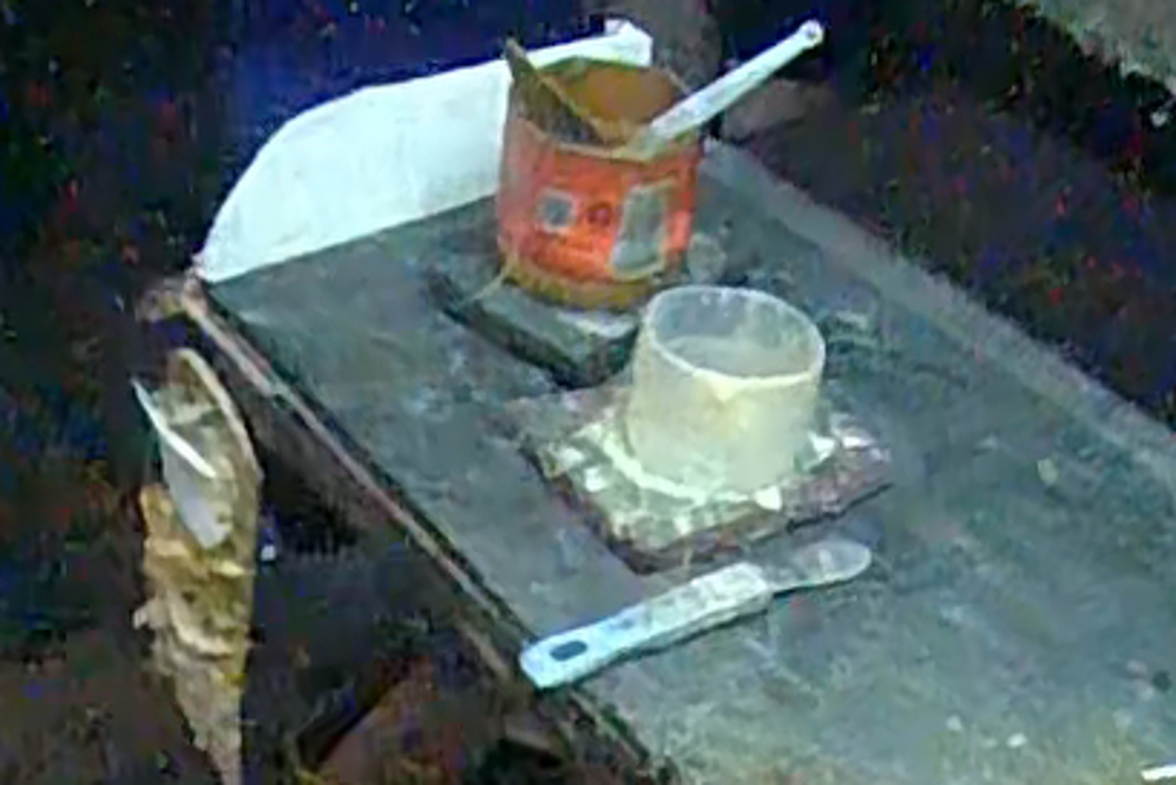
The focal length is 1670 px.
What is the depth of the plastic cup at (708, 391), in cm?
62.3
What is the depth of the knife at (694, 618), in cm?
56.8
